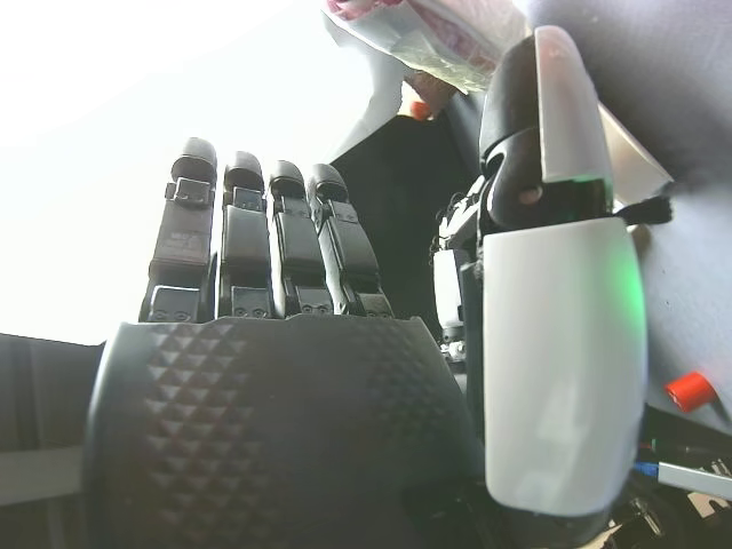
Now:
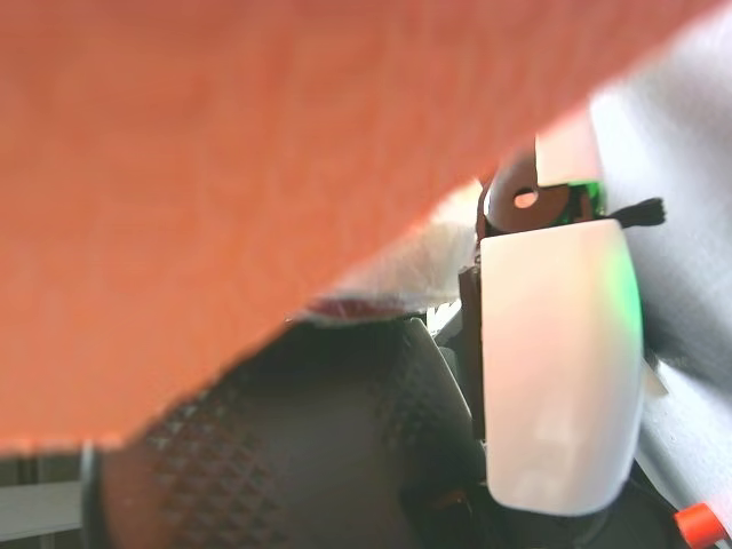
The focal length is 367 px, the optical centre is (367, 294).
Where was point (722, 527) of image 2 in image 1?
[709, 391]
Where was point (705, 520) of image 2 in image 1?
[695, 386]
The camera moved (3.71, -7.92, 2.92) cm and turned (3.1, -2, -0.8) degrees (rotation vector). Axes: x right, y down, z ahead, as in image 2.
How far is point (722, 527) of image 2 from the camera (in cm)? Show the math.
In image 1: (709, 391)
Lens distortion: too large to triangulate
Depth ≈ 27.1 cm
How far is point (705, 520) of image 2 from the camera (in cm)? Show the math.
In image 1: (695, 386)
Lens distortion: too large to triangulate
Depth ≈ 27.5 cm
